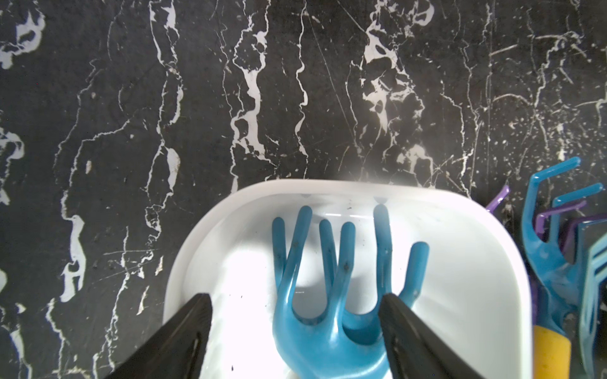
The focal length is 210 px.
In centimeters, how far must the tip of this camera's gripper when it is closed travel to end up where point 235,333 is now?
7.5

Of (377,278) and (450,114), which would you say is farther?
(450,114)

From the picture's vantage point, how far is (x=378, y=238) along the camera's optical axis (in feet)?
0.460

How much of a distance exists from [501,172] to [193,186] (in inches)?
9.35

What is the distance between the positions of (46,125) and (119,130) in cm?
4.4

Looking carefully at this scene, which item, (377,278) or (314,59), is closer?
(377,278)

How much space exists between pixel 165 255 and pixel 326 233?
0.109m

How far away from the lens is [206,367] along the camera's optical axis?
0.450ft

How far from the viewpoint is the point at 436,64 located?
168 mm

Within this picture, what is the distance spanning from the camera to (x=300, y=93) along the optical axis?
0.156 meters

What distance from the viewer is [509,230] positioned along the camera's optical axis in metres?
0.168

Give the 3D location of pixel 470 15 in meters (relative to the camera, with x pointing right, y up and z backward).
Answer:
(0.142, 0.130, -0.173)

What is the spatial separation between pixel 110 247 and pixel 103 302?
0.109 ft

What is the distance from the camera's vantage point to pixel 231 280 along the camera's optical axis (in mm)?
142

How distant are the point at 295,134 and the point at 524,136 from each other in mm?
188

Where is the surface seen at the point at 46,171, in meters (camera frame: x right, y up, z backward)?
(-0.162, 0.008, -0.137)

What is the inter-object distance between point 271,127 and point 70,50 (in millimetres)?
140

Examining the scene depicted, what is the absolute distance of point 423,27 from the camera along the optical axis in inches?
6.62

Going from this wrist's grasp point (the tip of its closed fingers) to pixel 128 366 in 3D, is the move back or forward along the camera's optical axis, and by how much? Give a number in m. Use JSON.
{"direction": "back", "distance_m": 0.036}

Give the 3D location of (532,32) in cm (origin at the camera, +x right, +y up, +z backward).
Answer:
(19.9, 12.0, -17.8)

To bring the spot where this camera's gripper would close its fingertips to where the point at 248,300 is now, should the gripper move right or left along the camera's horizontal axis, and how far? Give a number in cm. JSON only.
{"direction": "left", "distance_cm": 3.3}

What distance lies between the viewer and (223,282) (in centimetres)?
14.0

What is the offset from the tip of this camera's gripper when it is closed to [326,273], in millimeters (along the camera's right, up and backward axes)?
(18, -3, -41)

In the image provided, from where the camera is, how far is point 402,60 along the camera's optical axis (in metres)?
0.165
